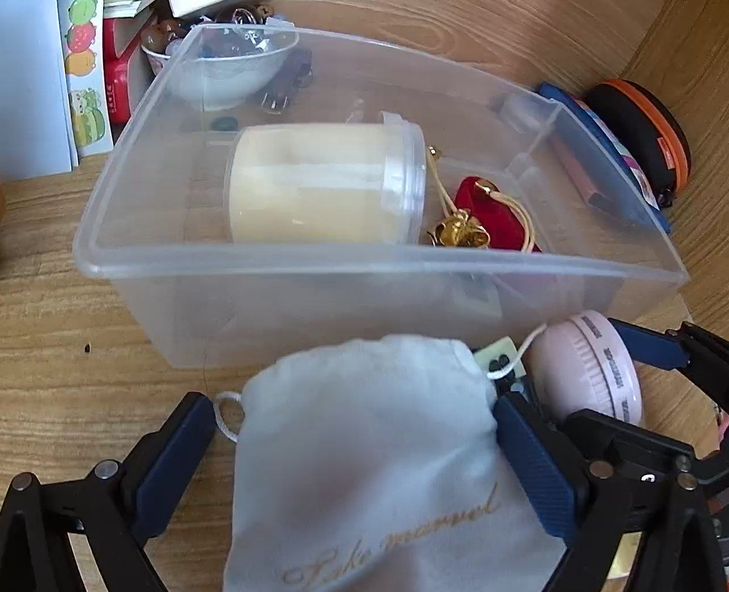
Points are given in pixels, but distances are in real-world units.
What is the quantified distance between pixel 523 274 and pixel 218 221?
0.449 feet

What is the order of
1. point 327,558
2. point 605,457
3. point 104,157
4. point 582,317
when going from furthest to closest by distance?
1. point 104,157
2. point 582,317
3. point 605,457
4. point 327,558

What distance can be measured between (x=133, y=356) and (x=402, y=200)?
115mm

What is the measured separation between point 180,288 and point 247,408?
0.042 meters

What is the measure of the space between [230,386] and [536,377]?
4.60 inches

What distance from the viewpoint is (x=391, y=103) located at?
0.199 metres

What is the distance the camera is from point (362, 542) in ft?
0.234

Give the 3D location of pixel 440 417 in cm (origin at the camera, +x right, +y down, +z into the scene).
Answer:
(2.2, 3.4, 9.3)

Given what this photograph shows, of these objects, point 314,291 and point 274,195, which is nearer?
point 314,291

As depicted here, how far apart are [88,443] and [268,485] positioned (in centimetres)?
7.6

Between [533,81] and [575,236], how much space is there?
236 mm

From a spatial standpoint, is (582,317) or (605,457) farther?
(582,317)

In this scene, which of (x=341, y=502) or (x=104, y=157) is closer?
(x=341, y=502)

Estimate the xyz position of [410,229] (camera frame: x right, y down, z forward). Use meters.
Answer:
(0.015, -0.021, 0.111)

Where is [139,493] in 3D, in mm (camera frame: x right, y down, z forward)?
(-50, 45, 58)

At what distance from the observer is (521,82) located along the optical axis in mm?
321

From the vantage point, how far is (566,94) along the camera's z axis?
29.8 cm

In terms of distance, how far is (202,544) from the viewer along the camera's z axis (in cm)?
8.7

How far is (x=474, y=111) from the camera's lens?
211 mm

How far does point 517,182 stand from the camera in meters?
0.257

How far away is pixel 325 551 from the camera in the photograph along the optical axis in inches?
2.74

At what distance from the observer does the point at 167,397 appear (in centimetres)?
11.1

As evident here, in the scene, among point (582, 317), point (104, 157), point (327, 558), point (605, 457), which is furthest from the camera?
point (104, 157)
